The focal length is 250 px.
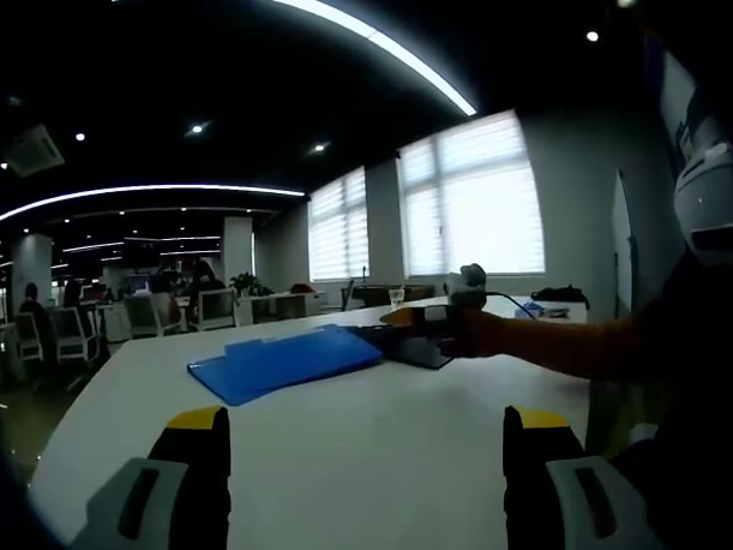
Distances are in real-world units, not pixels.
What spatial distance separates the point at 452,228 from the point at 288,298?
8.525 feet

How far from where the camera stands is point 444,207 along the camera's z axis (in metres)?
2.912

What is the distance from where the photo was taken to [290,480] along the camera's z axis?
181 millimetres

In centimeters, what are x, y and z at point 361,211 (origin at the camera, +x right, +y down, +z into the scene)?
(-8.5, -108.3, 427.0)

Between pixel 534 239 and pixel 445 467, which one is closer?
pixel 445 467

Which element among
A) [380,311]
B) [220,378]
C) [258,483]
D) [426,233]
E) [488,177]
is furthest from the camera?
[426,233]

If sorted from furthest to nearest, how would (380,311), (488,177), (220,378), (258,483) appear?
(488,177) → (380,311) → (220,378) → (258,483)

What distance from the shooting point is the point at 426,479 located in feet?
0.586

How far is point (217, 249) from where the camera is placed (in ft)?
21.536

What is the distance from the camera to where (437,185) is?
296.7 cm

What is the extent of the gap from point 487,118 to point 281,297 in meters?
3.695

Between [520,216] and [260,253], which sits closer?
[520,216]

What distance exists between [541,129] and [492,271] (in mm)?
1676

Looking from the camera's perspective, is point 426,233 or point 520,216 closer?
point 520,216

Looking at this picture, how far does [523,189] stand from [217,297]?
3415 mm

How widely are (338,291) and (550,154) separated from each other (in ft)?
13.732

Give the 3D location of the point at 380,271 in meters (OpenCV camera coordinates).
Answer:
(0.221, -0.046, 3.923)

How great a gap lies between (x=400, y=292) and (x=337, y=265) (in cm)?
355.4

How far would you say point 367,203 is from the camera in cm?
409.8

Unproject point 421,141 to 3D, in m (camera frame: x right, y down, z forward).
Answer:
(0.744, -1.851, 3.084)

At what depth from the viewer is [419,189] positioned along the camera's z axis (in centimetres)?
320.7

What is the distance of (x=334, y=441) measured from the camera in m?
0.259

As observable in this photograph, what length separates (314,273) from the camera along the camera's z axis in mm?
5729
